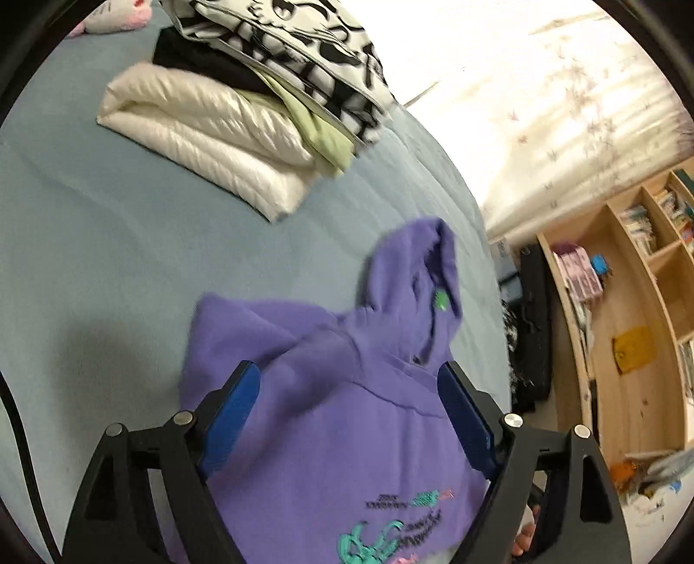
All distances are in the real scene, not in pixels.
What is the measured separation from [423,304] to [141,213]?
0.40 metres

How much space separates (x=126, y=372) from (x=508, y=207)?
56.41 inches

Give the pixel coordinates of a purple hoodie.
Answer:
(329, 434)

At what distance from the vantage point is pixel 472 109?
2.836 ft

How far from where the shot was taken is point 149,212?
18.7 centimetres

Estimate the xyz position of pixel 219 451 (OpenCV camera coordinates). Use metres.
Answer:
(-0.039, 0.049, 0.066)

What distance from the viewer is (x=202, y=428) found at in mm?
64

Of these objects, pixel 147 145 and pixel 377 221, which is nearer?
pixel 147 145

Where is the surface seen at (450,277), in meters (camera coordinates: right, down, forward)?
(0.200, -0.033, 0.484)

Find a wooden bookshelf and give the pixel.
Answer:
[628,303]

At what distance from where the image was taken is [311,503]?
0.18m

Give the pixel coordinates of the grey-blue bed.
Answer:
(108, 260)

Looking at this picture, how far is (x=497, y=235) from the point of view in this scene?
1.27 metres

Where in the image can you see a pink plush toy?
[113,17]

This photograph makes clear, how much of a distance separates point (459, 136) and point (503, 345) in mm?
921

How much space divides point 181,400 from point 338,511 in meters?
0.18

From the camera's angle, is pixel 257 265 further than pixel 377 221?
No

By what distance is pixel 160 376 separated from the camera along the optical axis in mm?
157

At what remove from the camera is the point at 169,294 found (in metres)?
0.18

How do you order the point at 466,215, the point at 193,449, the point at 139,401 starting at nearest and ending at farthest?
the point at 193,449 < the point at 139,401 < the point at 466,215

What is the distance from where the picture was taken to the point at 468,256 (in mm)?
731
